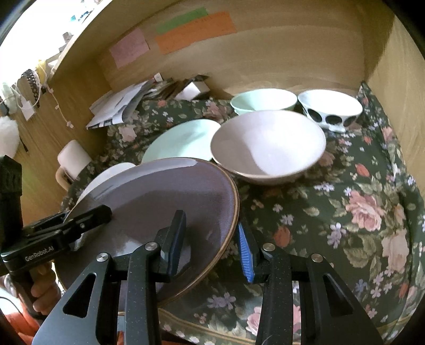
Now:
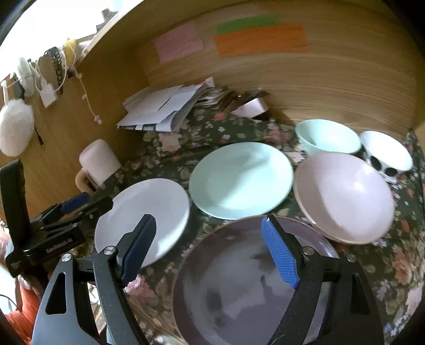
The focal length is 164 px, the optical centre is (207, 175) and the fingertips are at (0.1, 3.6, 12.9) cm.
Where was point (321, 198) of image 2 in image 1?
[247, 152]
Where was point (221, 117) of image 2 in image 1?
[164, 103]
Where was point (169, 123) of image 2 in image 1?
[120, 115]
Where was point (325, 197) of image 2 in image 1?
[251, 151]
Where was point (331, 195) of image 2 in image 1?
[258, 147]
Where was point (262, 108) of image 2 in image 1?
[199, 89]
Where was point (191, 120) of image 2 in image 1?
[140, 111]
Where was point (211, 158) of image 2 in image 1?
[160, 139]
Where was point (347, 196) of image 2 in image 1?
[275, 145]
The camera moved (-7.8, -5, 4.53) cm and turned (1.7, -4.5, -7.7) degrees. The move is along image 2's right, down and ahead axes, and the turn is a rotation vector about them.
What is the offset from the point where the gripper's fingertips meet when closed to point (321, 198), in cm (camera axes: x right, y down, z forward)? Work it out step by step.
Match in image 1: (247, 152)
Lens distortion: too large to triangulate
Depth ≈ 20.0 cm
Right of the camera ≈ 16.8 cm
Down from the camera ≈ 3.4 cm
From the fingertips = (right, down, depth) - fingertips = (16.8, 3.4, 20.0) - (0.1, 3.6, 12.9) = (16.7, -0.2, 7.1) cm
If I closed now, would that point be between the fingertips? no
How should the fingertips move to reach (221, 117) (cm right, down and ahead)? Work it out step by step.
Match in image 1: (164, 103)
Lens distortion: too large to triangulate
Depth ≈ 30.4 cm
Right of the camera ≈ 2.7 cm
Down from the camera ≈ -11.4 cm
From the fingertips = (right, down, depth) - fingertips = (2.7, -11.4, 30.4) - (0.1, 3.6, 12.9) = (2.6, -15.0, 17.5) cm
If I closed now, would that point be between the fingertips? no
